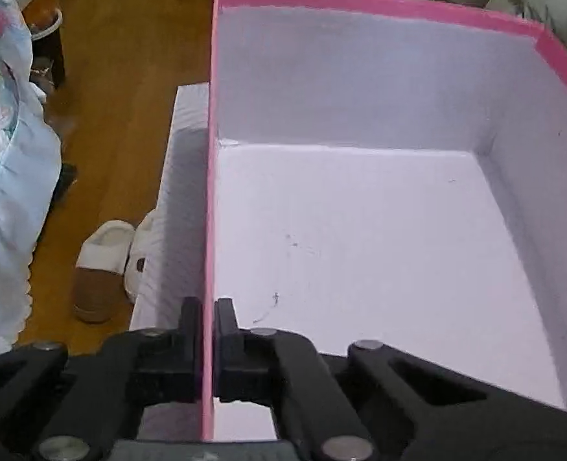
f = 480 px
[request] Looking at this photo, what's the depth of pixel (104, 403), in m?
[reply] approximately 0.070 m
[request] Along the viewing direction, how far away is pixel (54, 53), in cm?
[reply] approximately 134.8 cm
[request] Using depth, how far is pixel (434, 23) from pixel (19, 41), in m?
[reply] approximately 0.982 m
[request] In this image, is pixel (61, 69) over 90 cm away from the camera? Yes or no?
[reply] yes
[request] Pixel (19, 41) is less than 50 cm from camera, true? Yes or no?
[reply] no
